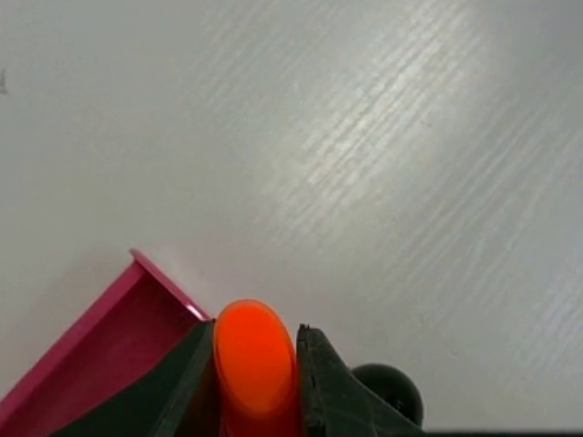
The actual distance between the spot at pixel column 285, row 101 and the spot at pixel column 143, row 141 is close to 52 millimeters.
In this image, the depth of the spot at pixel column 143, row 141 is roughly 222 millimeters.
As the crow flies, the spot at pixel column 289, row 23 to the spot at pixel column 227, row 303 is 101 millimeters.
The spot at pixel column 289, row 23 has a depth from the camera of 230 millimeters.
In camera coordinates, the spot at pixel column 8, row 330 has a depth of 211 millimeters.
